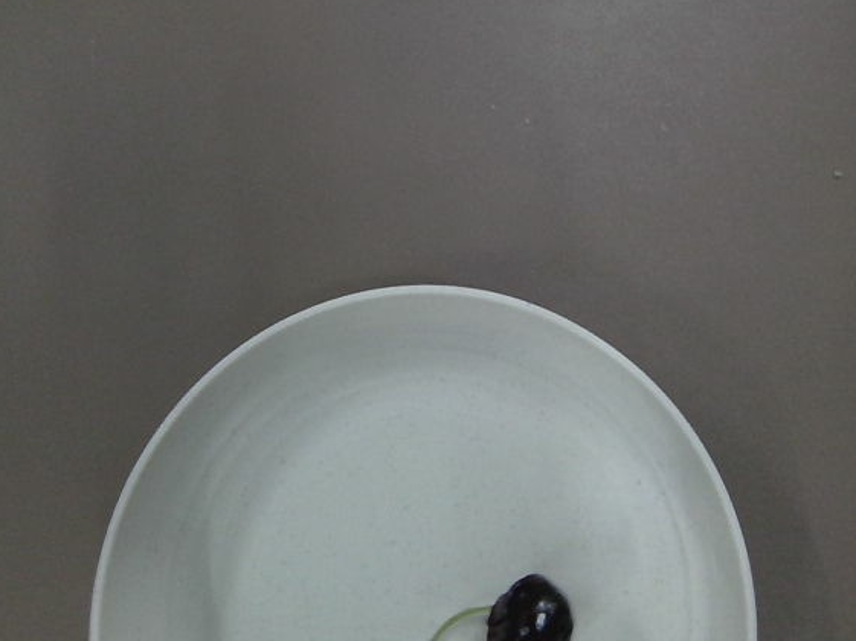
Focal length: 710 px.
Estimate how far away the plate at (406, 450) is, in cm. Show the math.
Physical size ≈ 18.3 cm
Edge pixels: (130, 475), (717, 475)
Apparent size = 717 − 130 = 587 px
Depth = focal length × physical size / apparent size = 710 × 18.3 / 587 = 22.1 cm
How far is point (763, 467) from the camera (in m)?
0.247
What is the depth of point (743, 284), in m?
0.261
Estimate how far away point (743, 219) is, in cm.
26.6
